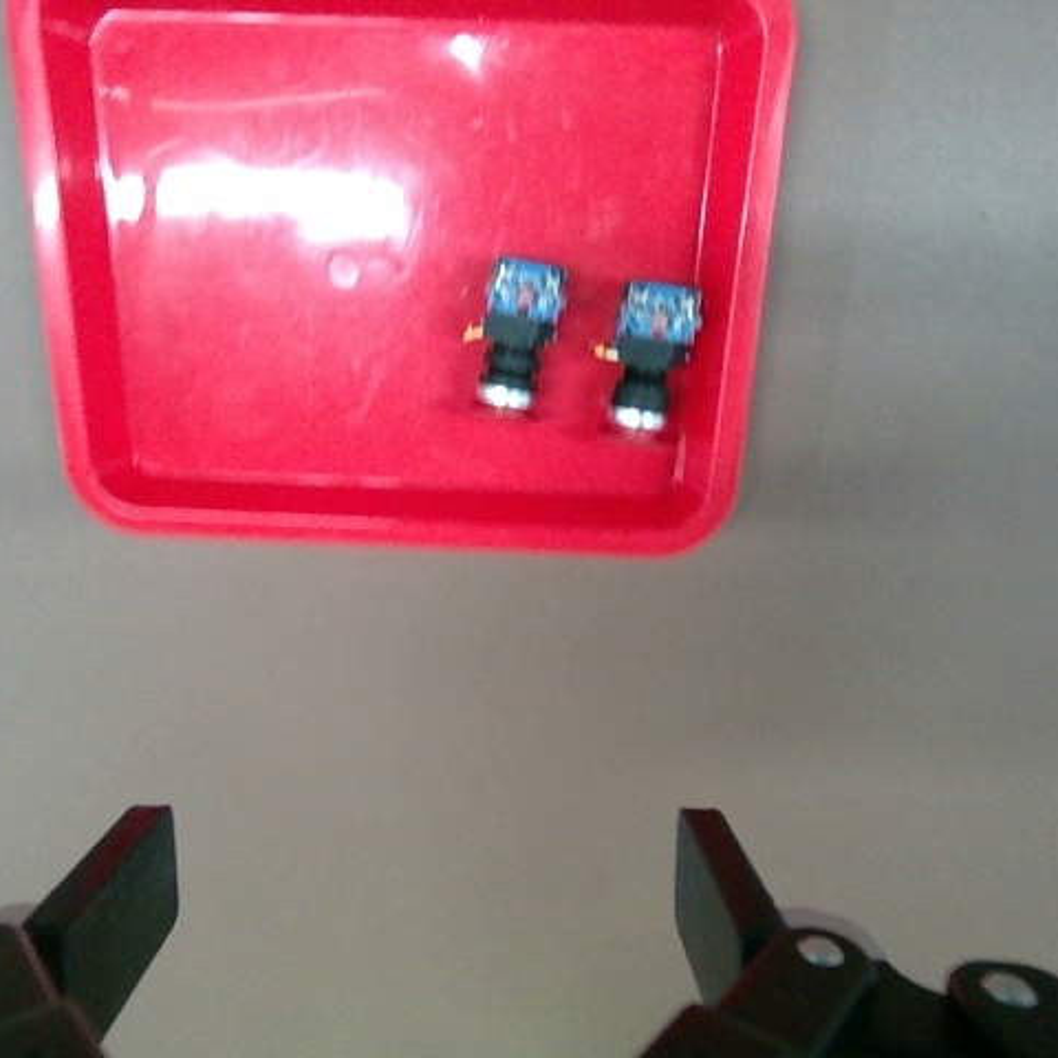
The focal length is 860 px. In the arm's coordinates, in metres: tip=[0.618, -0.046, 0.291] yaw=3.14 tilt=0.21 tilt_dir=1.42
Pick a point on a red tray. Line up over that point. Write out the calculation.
Red tray: at (281, 188)
Where the gripper would land: (478, 490)
Offset right in the image ≈ -0.089 m
Offset up in the image ≈ 0.150 m
Image right, in the arm's axes = (cos(yaw), sin(yaw)) = (cos(3.14), sin(3.14)) = (-1.000, 0.002)
Image up, in the arm's axes = (-sin(yaw), cos(yaw)) = (-0.002, -1.000)
Move = offset right × image right + offset up × image up = -0.089 × (-1.000, 0.002) + 0.150 × (-0.002, -1.000) = (0.089, -0.150) m
Target = tip + move = (0.618, -0.046) + (0.089, -0.150) = (0.707, -0.196) m
Distance to move = √(0.089² + (-0.150)²) = 0.174 m
Lined up before the move (within 0.02 m)? 0.174 ≥ 0.02, so no
